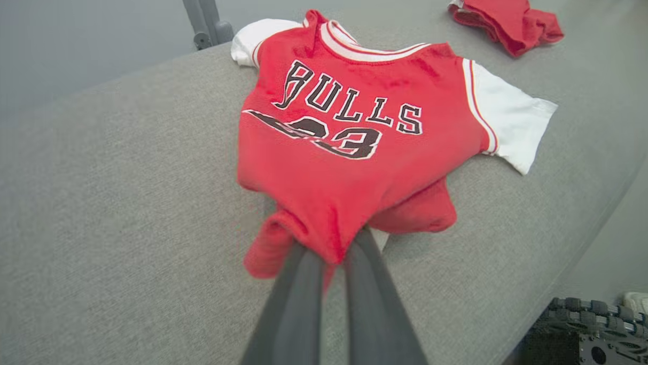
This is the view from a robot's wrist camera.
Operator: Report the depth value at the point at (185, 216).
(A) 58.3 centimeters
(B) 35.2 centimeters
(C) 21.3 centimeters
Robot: C
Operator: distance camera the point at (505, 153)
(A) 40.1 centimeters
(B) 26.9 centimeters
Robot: B
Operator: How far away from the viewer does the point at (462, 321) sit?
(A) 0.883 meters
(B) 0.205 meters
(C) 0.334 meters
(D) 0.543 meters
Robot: B
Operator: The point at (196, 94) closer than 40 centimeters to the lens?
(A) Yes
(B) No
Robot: A
